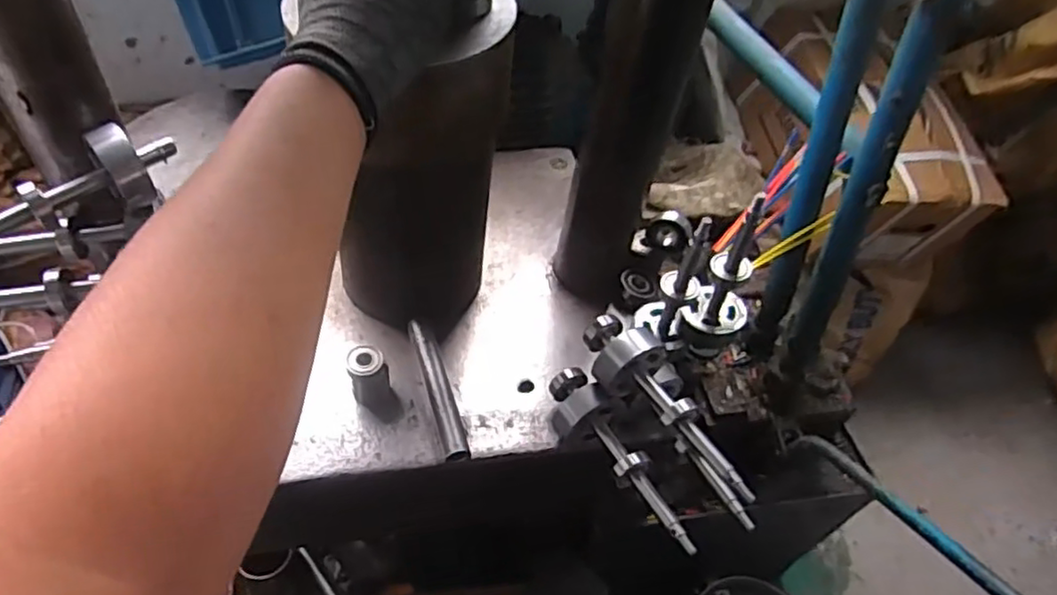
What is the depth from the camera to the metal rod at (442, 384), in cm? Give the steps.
Edge pixels: (419, 322), (460, 460)
Actual size across the view ≈ 11.8 cm
Size in pixels = sqrt((460 - 419)^2 + (460 - 322)^2) = 144 px
Focal length ≈ 670 px
Distance from the camera = focal length * actual size / size in pixels = 670 * 11.8 / 144 = 54.9 cm
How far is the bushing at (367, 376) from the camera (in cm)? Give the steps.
Edge pixels: (360, 344), (376, 404)
Actual size across the view ≈ 5.0 cm
Size in pixels = sqrt((376 - 360)^2 + (404 - 344)^2) = 62 px
Distance from the camera = focal length * actual size / size in pixels = 670 * 5.0 / 62 = 54.0 cm
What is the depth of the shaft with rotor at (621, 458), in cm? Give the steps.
Edge pixels: (557, 373), (692, 555)
Actual size across the view ≈ 16.8 cm
Size in pixels = sqrt((692 - 557)^2 + (555 - 373)^2) = 227 px
Distance from the camera = focal length * actual size / size in pixels = 670 * 16.8 / 227 = 49.6 cm
